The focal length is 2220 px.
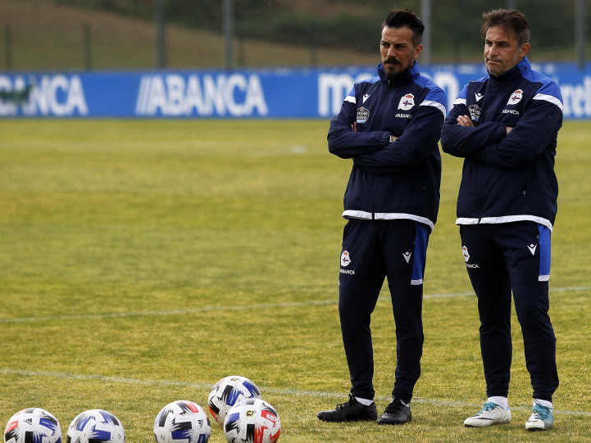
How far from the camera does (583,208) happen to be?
1255 inches

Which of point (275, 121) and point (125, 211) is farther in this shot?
point (275, 121)

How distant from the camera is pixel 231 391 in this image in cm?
1149

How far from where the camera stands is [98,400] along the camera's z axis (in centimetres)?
1275

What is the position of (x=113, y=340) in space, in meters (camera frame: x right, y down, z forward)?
(-1.34, 0.88, 16.39)

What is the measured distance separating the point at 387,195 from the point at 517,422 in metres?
1.38

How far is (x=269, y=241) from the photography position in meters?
26.8

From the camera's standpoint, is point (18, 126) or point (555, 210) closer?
point (555, 210)

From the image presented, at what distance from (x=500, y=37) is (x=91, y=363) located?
4.67 m

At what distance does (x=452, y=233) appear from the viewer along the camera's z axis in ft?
91.4

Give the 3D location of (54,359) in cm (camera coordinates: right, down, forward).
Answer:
(-165, 94, 1520)

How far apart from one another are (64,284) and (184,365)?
6.95 m

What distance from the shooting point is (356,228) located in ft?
39.2

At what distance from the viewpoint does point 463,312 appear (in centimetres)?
1817

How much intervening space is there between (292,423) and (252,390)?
27 cm

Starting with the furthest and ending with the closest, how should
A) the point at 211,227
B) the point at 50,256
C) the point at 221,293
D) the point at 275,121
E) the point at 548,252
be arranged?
the point at 275,121 → the point at 211,227 → the point at 50,256 → the point at 221,293 → the point at 548,252

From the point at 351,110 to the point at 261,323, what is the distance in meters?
5.45

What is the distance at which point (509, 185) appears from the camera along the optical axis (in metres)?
11.3

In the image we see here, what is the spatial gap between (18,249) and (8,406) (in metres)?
13.6

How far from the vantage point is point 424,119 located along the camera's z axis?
11.7m

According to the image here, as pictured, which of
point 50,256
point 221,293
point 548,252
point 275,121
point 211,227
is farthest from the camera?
point 275,121

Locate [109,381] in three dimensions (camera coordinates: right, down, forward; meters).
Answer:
(-1.15, 0.99, 13.74)

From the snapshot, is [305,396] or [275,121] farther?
[275,121]
